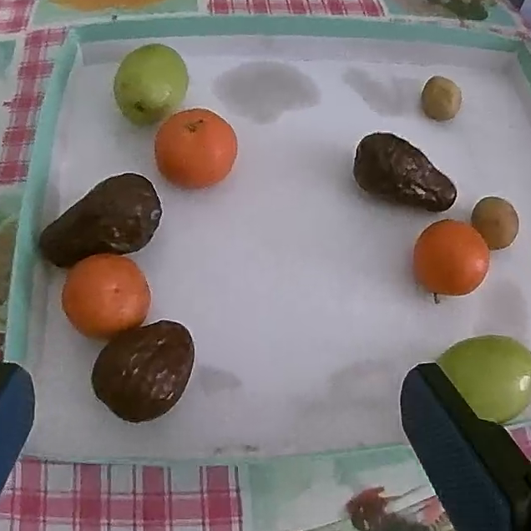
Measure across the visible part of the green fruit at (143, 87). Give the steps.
Actual size ~ 4.1 cm
Opposite edges: (118, 106), (182, 59)
Size in pixels = sqrt((182 - 118)**2 + (106 - 59)**2) = 79 px
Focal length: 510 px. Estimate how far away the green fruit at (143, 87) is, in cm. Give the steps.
Depth = focal length * actual size / size in pixels = 510 * 4.1 / 79 = 26.5 cm
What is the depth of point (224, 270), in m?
0.229
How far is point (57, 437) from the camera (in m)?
0.194
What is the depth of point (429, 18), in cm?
31.4
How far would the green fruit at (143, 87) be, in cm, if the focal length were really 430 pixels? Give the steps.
Depth = focal length * actual size / size in pixels = 430 * 4.1 / 79 = 22.3 cm
